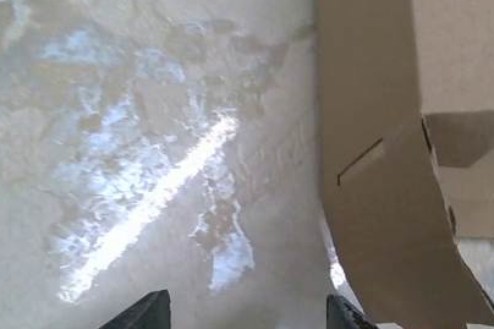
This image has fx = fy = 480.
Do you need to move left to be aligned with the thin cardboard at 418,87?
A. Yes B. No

B

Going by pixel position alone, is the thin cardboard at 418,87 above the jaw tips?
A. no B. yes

B

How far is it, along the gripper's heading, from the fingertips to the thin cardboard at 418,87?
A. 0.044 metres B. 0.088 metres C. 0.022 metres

C

